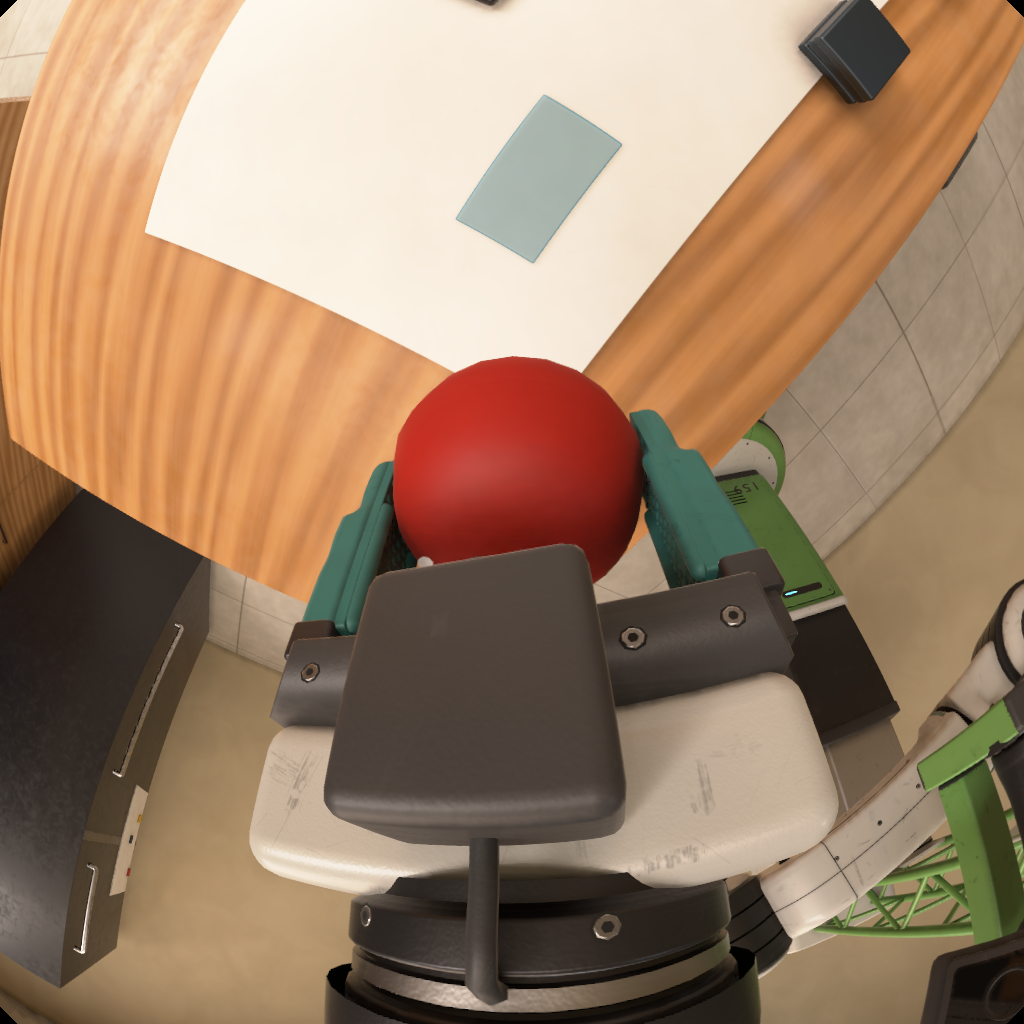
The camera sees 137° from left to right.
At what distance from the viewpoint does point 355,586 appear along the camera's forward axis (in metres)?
0.106

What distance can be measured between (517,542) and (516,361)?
53 mm

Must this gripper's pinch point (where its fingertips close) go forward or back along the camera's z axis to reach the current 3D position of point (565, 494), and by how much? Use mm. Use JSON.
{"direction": "back", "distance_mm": 53}

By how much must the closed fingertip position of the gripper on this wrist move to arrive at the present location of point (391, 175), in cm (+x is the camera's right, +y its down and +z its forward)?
(-10.5, -26.9, 11.9)

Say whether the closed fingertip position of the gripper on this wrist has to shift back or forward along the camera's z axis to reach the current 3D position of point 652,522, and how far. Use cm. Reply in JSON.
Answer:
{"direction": "back", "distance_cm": 2.6}

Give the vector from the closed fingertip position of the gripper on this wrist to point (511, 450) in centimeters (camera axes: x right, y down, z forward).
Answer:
(-0.3, 0.2, -5.5)

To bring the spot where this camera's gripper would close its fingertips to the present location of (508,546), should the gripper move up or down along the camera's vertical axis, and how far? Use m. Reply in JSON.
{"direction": "down", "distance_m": 0.026}

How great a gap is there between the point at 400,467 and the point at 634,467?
0.223 ft

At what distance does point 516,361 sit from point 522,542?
0.173ft

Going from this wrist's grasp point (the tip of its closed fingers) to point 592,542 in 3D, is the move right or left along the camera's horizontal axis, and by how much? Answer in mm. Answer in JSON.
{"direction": "right", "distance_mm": 19}

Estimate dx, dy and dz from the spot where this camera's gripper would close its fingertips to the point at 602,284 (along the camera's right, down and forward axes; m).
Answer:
(0.080, -0.189, 0.189)

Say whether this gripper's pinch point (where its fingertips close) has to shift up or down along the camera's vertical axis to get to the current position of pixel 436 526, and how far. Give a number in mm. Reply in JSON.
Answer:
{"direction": "down", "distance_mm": 21}

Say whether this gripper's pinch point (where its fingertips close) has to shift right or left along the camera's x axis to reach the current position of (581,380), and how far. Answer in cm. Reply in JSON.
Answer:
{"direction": "right", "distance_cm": 1.8}

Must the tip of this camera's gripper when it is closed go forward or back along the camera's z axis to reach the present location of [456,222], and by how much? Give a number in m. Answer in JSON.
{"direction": "forward", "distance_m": 0.152}

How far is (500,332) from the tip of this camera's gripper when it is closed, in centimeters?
26.6

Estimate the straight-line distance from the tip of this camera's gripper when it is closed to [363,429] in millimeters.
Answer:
337

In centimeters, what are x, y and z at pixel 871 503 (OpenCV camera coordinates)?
(187.5, -4.4, 169.0)

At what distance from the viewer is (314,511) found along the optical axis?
1.684ft

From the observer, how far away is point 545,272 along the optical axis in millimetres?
340

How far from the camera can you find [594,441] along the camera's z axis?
0.109 m
